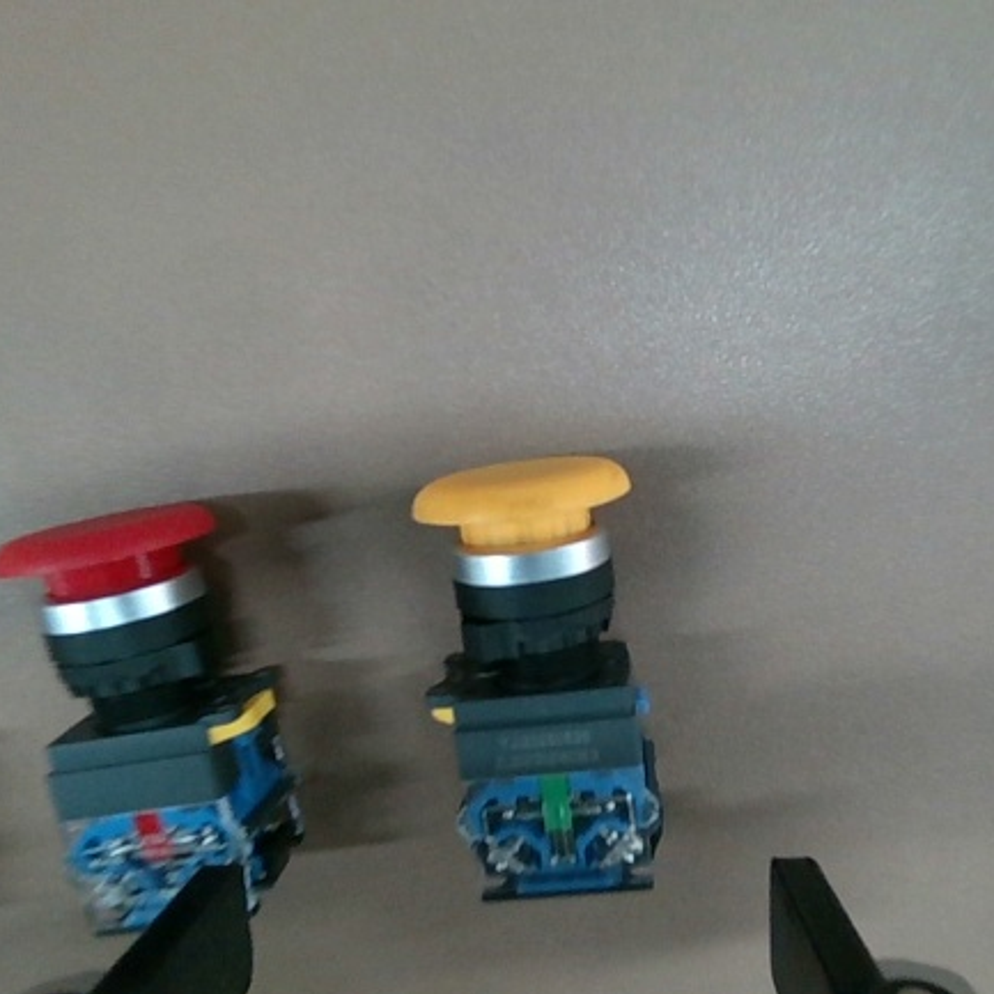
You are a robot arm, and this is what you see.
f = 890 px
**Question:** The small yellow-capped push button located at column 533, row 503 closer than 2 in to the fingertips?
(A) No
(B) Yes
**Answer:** A

